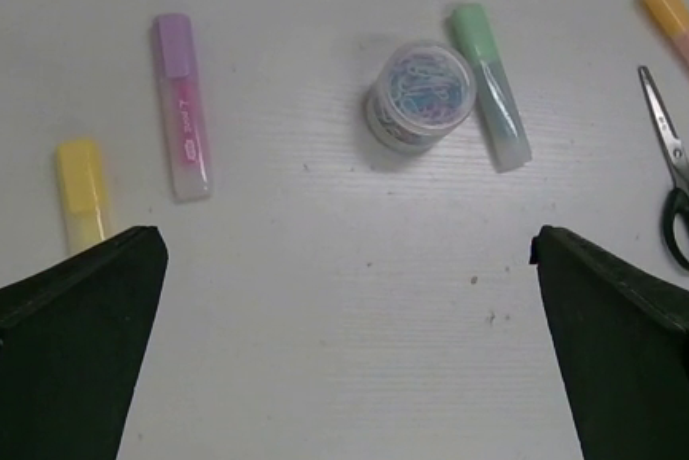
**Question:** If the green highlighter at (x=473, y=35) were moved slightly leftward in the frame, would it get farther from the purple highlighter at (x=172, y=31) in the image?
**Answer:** no

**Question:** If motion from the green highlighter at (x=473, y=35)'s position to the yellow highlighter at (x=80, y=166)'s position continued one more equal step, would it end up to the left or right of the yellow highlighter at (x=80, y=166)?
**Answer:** left

